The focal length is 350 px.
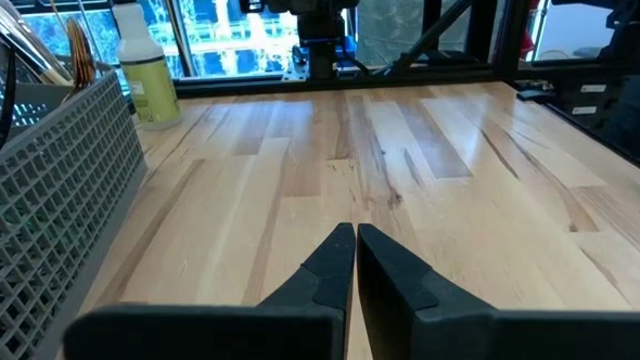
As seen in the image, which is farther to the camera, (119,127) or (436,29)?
(436,29)

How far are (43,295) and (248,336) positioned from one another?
0.28 meters

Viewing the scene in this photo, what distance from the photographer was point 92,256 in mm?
310

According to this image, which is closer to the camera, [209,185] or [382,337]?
[382,337]

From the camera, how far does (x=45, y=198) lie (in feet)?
0.82

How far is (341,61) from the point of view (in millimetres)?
740

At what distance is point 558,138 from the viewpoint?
0.47 metres

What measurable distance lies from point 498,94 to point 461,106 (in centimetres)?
9.3

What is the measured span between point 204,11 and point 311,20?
2982 millimetres

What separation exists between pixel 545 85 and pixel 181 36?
3.29 m

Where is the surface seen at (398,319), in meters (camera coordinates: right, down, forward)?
(0.015, 0.026, 0.064)

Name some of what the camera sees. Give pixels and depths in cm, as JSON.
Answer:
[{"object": "caddy", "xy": [47, 203], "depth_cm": 25.5}]

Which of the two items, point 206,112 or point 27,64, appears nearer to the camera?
point 27,64

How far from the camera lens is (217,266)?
0.31m

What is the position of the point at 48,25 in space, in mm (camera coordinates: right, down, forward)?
(-2319, -1318, 2979)

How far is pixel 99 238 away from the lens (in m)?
0.33

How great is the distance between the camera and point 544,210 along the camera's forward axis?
346mm

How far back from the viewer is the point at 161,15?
3121mm
